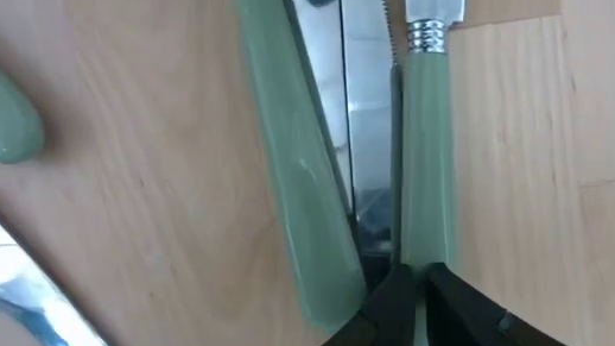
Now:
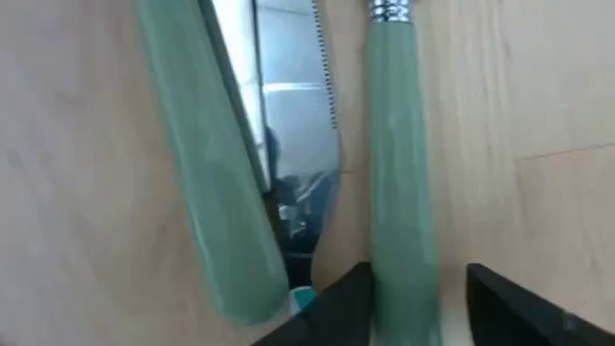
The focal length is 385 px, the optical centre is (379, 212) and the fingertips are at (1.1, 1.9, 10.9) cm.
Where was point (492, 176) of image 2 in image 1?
[556, 202]
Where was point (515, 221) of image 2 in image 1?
[578, 245]
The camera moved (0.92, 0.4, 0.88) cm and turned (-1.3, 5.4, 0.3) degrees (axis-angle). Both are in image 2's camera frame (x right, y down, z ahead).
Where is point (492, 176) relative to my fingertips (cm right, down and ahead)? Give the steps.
In image 1: (556, 202)
Lens distortion: small
Without the rotation = (556, 202) rotated by (1.3, -5.4, -0.3) degrees = (514, 193)
Parallax in x = 514 − 492 = 22 px
Pixels from centre = 514 − 379 = 135 px
Depth = (focal length × move right − pixels from centre × move ahead) ÷ parallax = (385 × 0.92 − 135 × 0.88) ÷ 22 = (354.2 − 118.8) ÷ 22 = 235.4 ÷ 22 = 10.7 cm
Right of the camera = (x − centre x) × depth ÷ focal length = (492 − 379) × 10.7 ÷ 385 = 3.1 cm
Down from the camera = (y − centre y) × depth ÷ focal length = (176 − 212) × 10.7 ÷ 385 = -1.0 cm
From the fingertips = (right, down, depth) − fingertips = (3.1, -1.0, 10.7) − (1.1, 1.9, 10.9) = (2.0, -2.9, -0.2) cm
Between the fingers? no
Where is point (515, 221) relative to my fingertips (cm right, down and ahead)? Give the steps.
In image 1: (578, 245)
Lens distortion: small
Without the rotation = (578, 245) rotated by (1.3, -5.4, -0.3) degrees = (534, 234)
Parallax in x = 534 − 515 = 19 px
Pixels from centre = 534 − 379 = 155 px
Depth = (focal length × move right − pixels from centre × move ahead) ÷ parallax = (385 × 0.92 − 155 × 0.88) ÷ 19 = (354.2 − 136.4) ÷ 19 = 217.8 ÷ 19 = 11.5 cm
Right of the camera = (x − centre x) × depth ÷ focal length = (515 − 379) × 11.5 ÷ 385 = 4.1 cm
Down from the camera = (y − centre y) × depth ÷ focal length = (221 − 212) × 11.5 ÷ 385 = 0.3 cm
From the fingertips = (right, down, depth) − fingertips = (4.1, 0.3, 11.5) − (1.1, 1.9, 10.9) = (3.0, -1.6, 0.6) cm
Between the fingers? maybe
